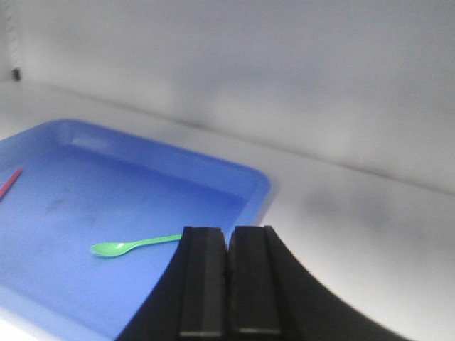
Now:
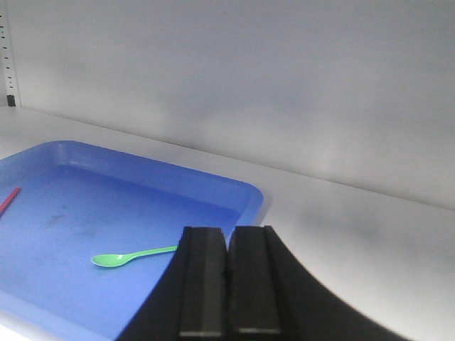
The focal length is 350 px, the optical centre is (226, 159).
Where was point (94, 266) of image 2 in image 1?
[94, 255]
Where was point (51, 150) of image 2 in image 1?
[53, 130]
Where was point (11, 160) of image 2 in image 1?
[12, 141]
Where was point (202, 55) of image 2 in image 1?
[210, 29]
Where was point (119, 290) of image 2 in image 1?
[118, 281]
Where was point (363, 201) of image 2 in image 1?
[375, 188]
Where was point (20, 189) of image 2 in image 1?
[22, 170]
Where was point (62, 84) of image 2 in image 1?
[66, 58]
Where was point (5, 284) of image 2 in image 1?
[3, 273]
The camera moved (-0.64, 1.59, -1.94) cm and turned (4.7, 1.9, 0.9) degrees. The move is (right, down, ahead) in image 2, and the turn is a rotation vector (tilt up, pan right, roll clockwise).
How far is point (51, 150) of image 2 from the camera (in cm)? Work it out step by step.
In image 1: (53, 130)
Lens distortion: small
With the camera's turn undone = (53, 130) rotated by (-4.7, -1.9, -0.9) degrees = (39, 161)
Shift in x = 39 - 51 = -12 px
Pixels from centre = 39 - 226 = -187 px
Depth = (focal length * move right - pixels from centre * move ahead) / shift = (350 * (-0.64) - (-187) * (-1.94)) / (-12) = (-224 - 362.78) / (-12) = -586.78 / (-12) = 48.9 cm
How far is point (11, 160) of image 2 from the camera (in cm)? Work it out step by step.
In image 1: (12, 141)
Lens distortion: small
With the camera's turn undone = (12, 141) rotated by (-4.7, -1.9, -0.9) degrees = (-4, 173)
Shift in x = -4 - 11 = -15 px
Pixels from centre = -4 - 226 = -230 px
Depth = (focal length * move right - pixels from centre * move ahead) / shift = (350 * (-0.64) - (-230) * (-1.94)) / (-15) = (-224 - 446.2) / (-15) = -670.2 / (-15) = 44.7 cm
